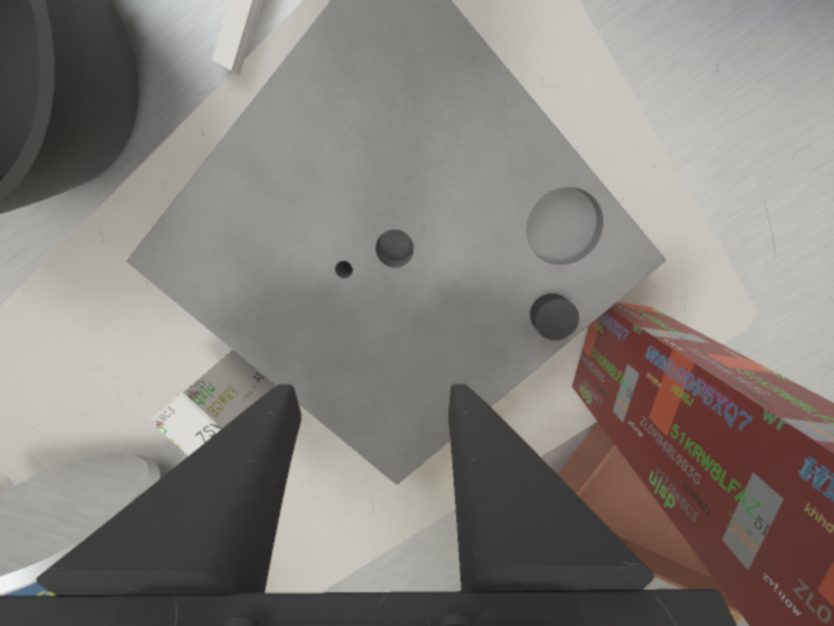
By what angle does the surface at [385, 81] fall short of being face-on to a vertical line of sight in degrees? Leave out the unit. 0
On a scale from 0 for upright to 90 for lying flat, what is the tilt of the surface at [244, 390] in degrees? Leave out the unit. 0
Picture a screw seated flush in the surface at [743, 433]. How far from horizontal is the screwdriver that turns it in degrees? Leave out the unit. 0
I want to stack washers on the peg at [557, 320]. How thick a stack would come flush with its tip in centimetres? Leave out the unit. 1
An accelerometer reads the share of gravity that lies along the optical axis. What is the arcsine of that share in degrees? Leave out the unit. 73
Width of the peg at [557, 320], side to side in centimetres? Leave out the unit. 2
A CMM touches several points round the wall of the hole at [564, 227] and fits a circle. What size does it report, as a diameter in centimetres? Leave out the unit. 3
